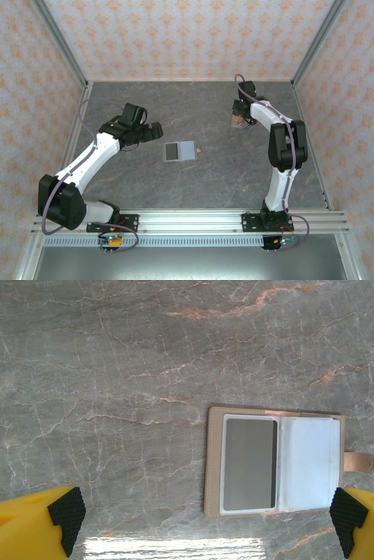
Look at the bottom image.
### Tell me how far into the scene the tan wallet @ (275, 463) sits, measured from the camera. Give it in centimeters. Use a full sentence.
The tan wallet @ (275, 463) has a depth from the camera of 25.5 centimeters.

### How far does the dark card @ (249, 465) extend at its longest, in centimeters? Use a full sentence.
End to end, the dark card @ (249, 465) spans about 8.8 centimeters.

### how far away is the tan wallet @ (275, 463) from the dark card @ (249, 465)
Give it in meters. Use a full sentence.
The distance of the dark card @ (249, 465) from the tan wallet @ (275, 463) is about 0.028 meters.

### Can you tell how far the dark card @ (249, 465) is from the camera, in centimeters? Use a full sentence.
Measured from the camera, the dark card @ (249, 465) is 25.0 centimeters away.

